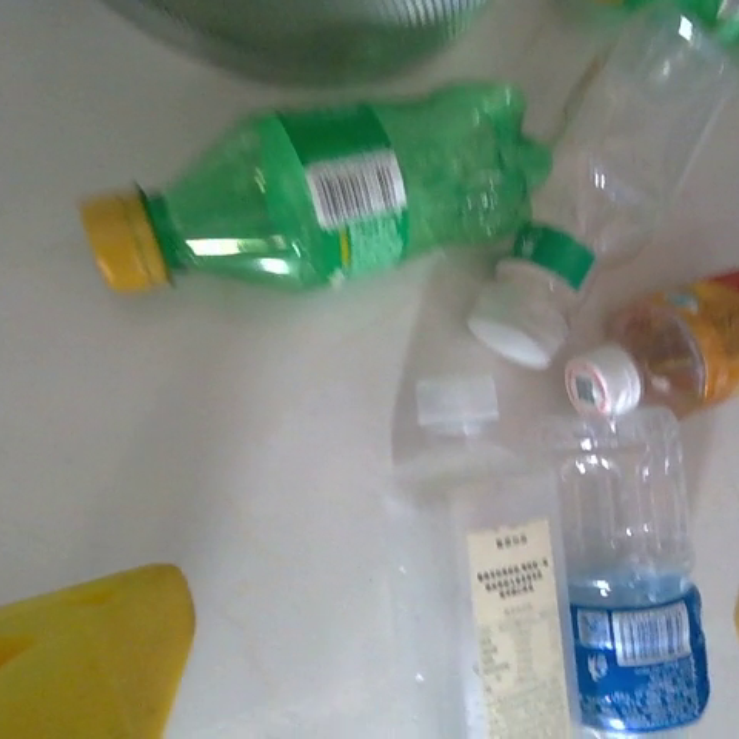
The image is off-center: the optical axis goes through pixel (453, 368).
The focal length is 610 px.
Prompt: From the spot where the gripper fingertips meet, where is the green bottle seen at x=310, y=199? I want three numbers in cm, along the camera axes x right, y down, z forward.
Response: (-4.5, -8.6, 9.1)

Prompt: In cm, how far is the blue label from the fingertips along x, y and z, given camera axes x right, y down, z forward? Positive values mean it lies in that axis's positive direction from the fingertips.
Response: (6.7, 7.4, 12.4)

